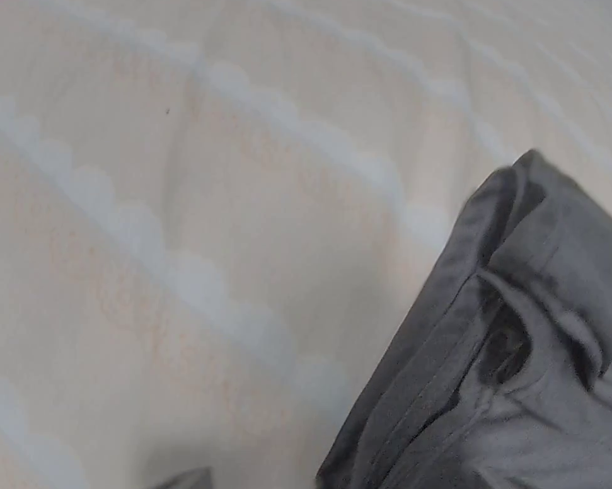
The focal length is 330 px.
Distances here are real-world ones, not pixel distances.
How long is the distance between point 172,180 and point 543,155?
0.638ft

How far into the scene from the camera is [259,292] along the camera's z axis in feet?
0.357

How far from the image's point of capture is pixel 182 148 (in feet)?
0.424

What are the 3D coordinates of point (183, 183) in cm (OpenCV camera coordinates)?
(-4.6, -2.4, 12.3)

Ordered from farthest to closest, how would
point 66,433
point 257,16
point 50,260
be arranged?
point 257,16, point 50,260, point 66,433

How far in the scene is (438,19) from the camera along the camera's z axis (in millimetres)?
207

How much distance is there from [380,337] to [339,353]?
0.016 meters

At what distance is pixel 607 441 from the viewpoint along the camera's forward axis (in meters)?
0.102

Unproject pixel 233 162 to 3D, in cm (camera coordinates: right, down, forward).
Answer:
(-2.8, -3.2, 12.9)

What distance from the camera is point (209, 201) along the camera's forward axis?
0.396 feet

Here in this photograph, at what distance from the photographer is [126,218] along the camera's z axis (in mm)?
114

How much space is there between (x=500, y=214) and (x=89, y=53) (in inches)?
8.74

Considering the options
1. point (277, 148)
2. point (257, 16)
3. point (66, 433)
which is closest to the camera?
point (66, 433)

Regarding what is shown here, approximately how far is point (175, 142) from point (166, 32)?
0.276 feet

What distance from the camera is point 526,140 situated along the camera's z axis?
16.6cm

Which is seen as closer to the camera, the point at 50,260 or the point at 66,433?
the point at 66,433

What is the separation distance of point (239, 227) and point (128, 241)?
0.040 metres

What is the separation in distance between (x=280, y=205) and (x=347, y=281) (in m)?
0.038

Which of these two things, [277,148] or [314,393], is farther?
[277,148]

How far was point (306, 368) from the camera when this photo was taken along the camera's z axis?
0.100 meters

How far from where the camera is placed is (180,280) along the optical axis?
0.352ft

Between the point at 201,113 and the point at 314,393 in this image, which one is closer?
the point at 314,393

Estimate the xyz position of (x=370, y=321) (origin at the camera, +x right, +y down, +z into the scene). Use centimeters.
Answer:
(2.2, 2.6, 10.9)
